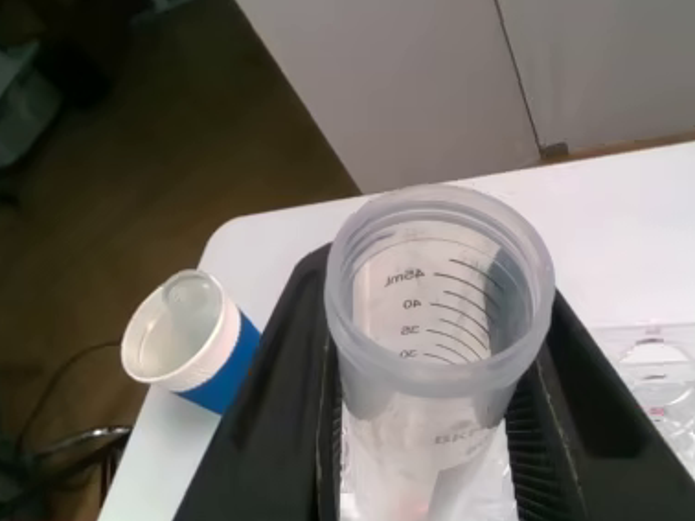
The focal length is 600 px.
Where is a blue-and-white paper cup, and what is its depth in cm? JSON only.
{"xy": [192, 337], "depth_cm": 37.5}
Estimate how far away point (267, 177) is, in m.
1.949
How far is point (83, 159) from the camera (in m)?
2.614
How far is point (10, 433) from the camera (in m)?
1.841
